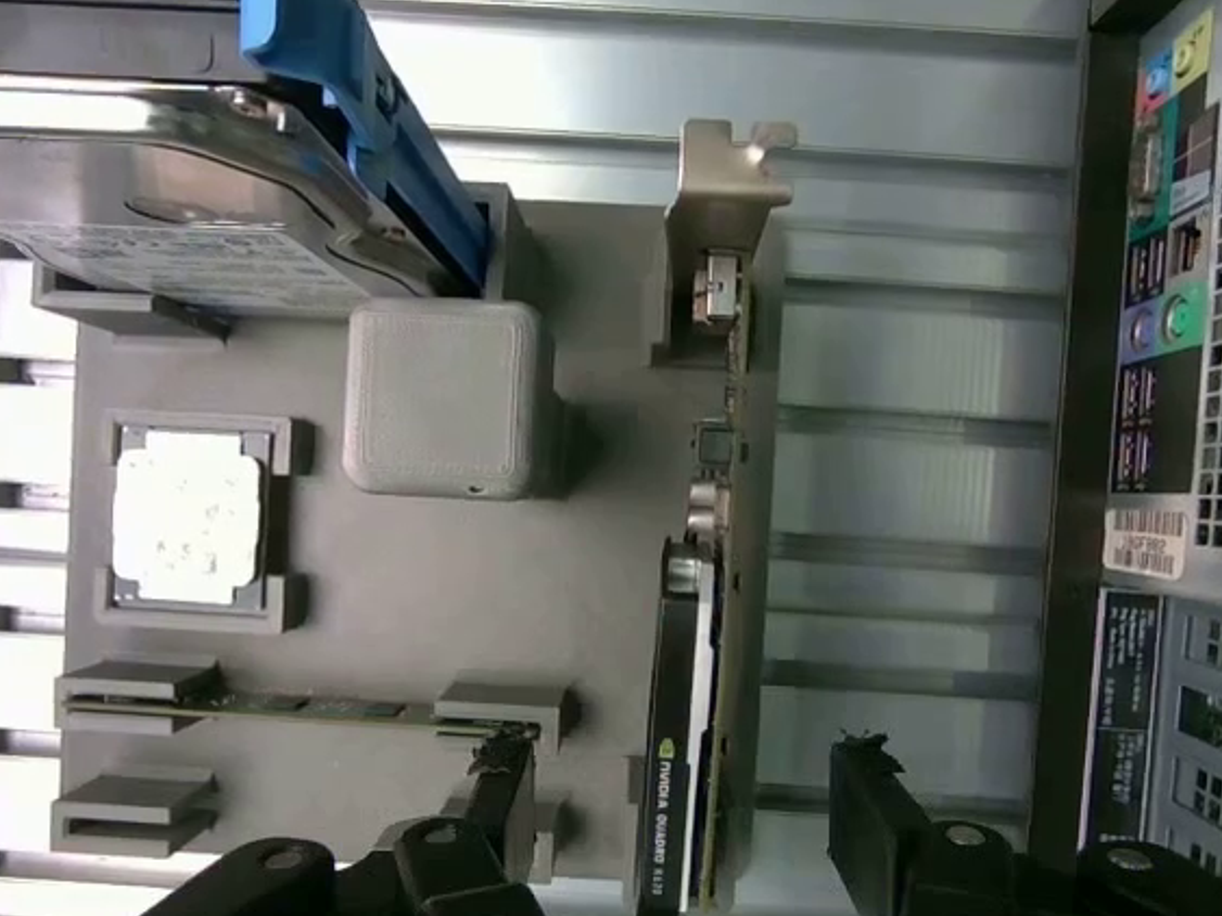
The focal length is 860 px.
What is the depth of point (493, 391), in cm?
12.2
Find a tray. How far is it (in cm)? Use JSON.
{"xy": [422, 602], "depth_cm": 26.5}
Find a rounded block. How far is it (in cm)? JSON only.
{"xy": [443, 396], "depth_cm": 12.2}
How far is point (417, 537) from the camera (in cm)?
26.4
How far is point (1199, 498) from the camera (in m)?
0.207
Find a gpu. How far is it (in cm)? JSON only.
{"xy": [704, 626], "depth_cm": 18.7}
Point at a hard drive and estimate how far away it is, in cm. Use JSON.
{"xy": [137, 189], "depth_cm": 14.3}
